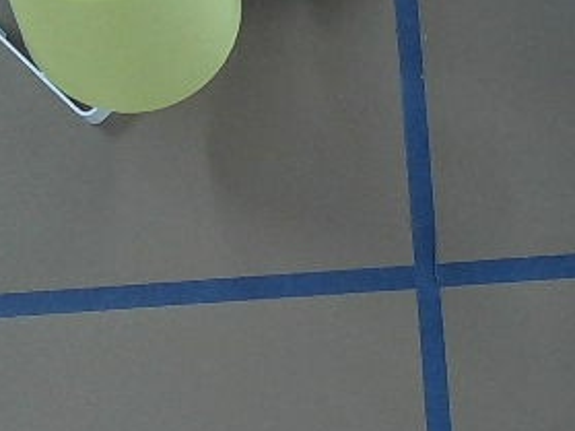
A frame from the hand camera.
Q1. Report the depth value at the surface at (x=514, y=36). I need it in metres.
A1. 0.404

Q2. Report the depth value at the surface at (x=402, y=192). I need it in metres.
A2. 0.397

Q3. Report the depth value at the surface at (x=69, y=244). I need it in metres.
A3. 0.403

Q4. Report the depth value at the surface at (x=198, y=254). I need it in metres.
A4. 0.398

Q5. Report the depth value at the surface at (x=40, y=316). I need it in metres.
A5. 0.399

